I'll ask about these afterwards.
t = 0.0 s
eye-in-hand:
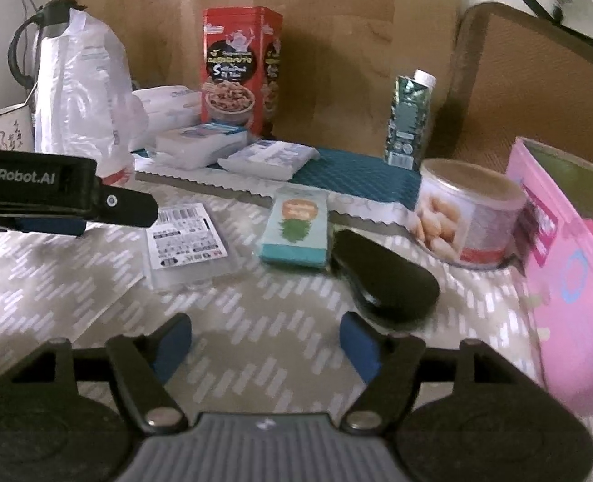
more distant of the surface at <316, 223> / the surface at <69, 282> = The surface at <316, 223>
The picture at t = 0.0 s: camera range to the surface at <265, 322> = 160 millimetres
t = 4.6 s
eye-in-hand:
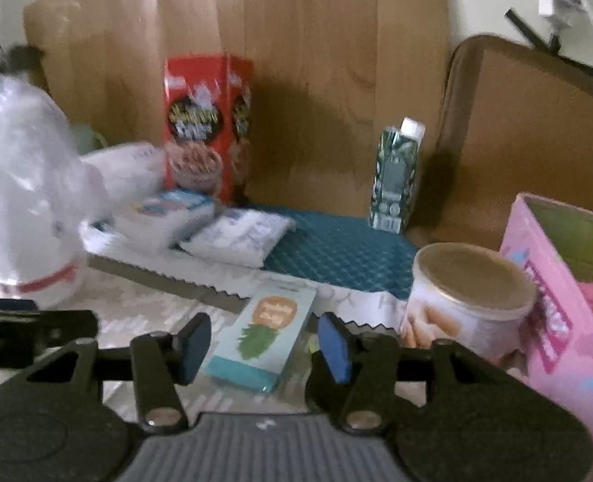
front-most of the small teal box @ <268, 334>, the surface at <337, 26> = The small teal box @ <268, 334>
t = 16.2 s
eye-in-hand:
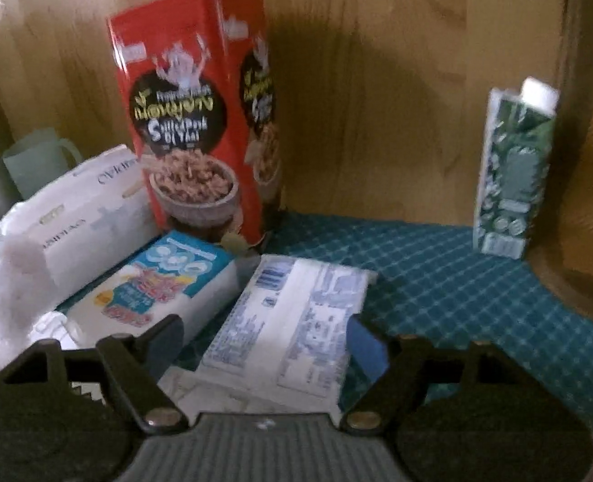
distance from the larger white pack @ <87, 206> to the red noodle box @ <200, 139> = 107 millimetres
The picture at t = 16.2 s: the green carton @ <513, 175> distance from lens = 190 millimetres
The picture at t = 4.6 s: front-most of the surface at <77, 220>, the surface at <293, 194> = The surface at <77, 220>
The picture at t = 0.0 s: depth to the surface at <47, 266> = 177 millimetres
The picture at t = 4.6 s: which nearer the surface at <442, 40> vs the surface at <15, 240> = The surface at <15, 240>
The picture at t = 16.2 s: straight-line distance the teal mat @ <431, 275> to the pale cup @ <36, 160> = 415 millimetres
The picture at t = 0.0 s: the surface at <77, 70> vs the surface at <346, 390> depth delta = 58 millimetres
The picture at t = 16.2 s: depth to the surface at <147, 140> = 199 millimetres
